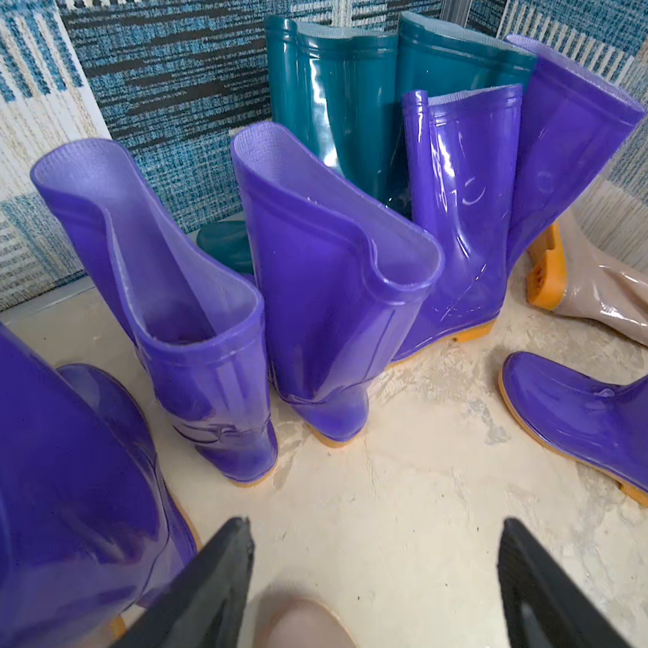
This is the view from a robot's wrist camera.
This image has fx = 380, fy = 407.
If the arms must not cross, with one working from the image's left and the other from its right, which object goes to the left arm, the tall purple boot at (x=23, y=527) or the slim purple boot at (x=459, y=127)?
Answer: the tall purple boot
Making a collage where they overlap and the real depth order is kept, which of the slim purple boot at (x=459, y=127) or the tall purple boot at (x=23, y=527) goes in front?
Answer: the tall purple boot
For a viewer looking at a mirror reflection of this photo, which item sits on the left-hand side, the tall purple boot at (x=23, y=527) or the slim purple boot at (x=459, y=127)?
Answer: the slim purple boot
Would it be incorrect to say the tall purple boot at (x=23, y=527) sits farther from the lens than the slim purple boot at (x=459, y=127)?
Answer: yes
